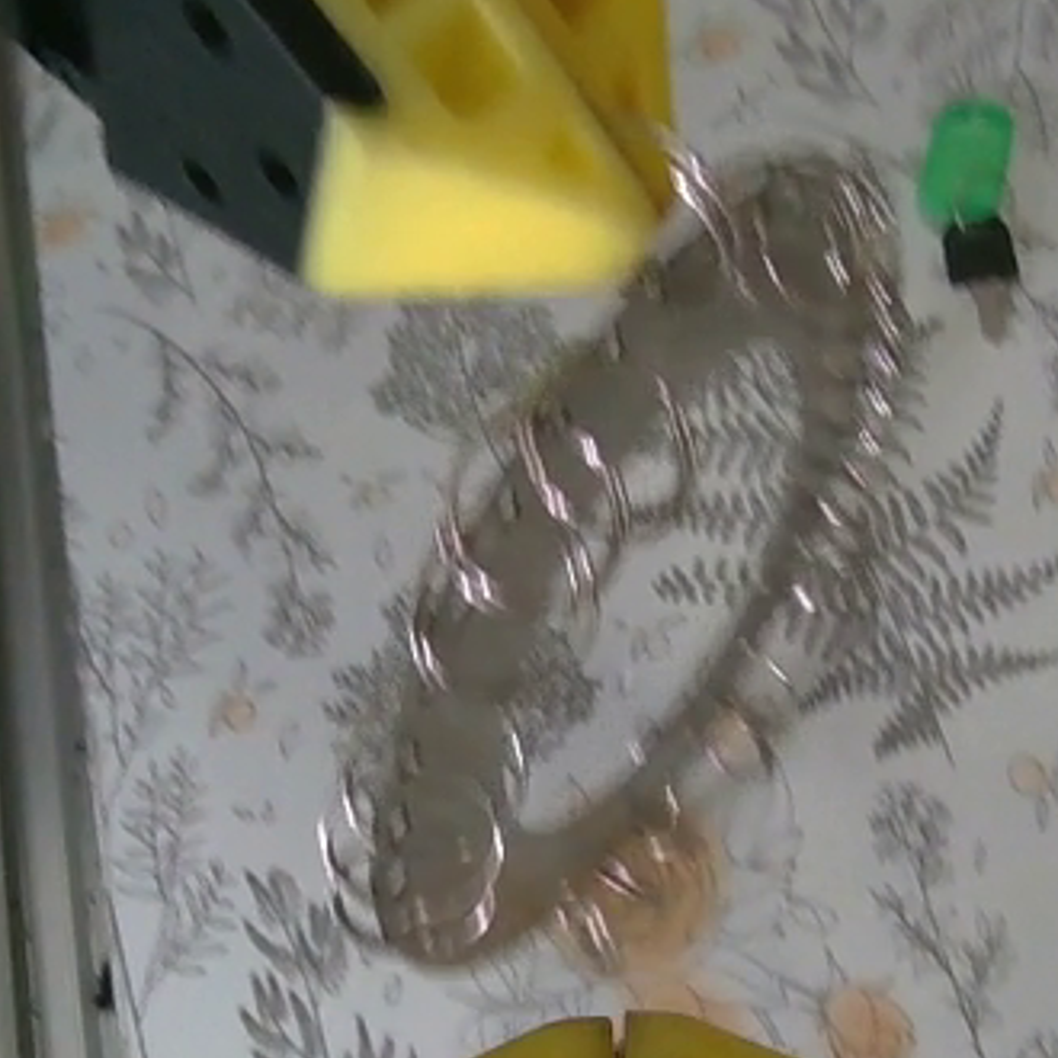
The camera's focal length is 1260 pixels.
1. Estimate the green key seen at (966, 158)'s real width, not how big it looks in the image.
2 centimeters.
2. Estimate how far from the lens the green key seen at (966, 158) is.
34 centimeters.
